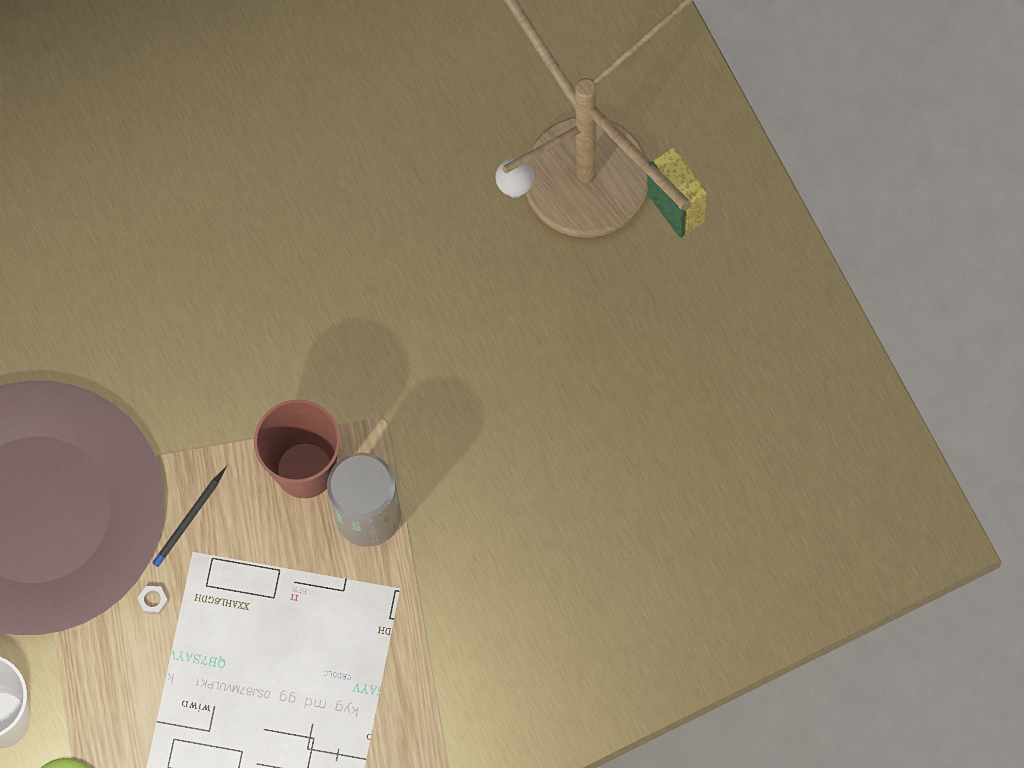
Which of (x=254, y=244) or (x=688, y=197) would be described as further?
(x=254, y=244)

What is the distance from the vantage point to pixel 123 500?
3847 millimetres

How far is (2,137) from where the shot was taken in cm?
396.7

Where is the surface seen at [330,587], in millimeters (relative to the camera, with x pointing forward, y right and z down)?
(3826, -180, 201)

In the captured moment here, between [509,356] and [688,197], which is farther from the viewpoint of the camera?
[509,356]

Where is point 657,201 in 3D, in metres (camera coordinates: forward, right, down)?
(3.714, 0.140, -0.175)

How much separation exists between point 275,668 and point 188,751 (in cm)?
11.8

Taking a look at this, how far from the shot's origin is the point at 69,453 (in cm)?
386.6

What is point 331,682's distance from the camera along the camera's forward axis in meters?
3.799

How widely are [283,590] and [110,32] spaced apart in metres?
0.623

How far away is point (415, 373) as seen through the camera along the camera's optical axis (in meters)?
3.888

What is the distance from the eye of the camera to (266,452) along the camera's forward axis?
3.799 meters

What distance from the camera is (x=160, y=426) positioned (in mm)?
3878

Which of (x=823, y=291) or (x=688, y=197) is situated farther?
(x=823, y=291)

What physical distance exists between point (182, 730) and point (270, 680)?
9.9 centimetres

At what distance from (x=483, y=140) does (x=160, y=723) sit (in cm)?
68.3

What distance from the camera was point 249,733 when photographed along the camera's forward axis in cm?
378.6
